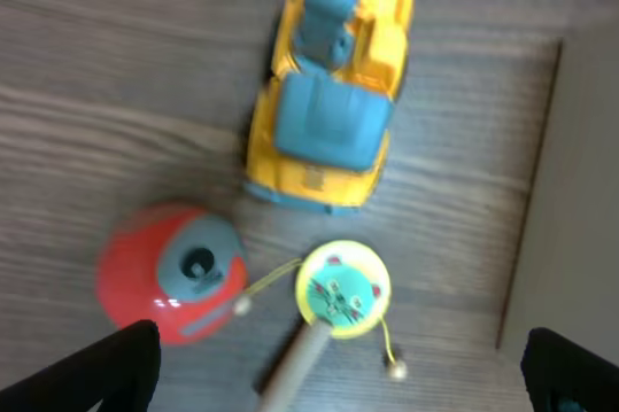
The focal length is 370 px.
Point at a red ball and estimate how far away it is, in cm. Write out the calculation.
Position in the image: (172, 262)
Endpoints: (106, 249), (236, 294)
Apparent size = sqrt((236 - 106)^2 + (294 - 249)^2) = 138 px
Physical size ≈ 5.2 cm
Distance = focal length * physical size / apparent size = 370 * 5.2 / 138 = 13.9 cm
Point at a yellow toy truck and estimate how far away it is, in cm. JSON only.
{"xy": [317, 142], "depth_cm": 13.2}
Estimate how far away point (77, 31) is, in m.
0.175
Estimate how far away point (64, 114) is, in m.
0.176
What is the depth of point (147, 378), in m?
0.090
